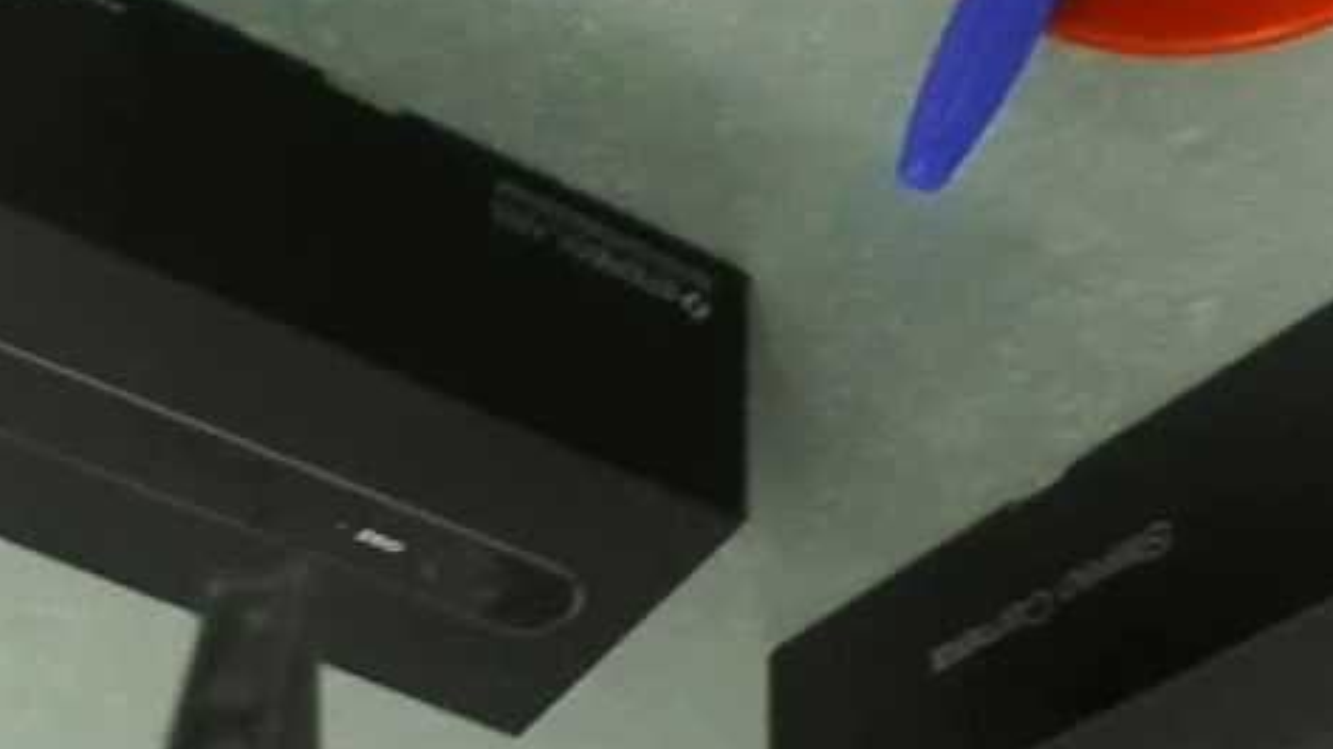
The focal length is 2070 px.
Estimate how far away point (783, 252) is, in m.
0.481
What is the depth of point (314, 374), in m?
0.413
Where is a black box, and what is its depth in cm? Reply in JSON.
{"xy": [199, 326], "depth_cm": 40.6}
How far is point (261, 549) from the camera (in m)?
0.458
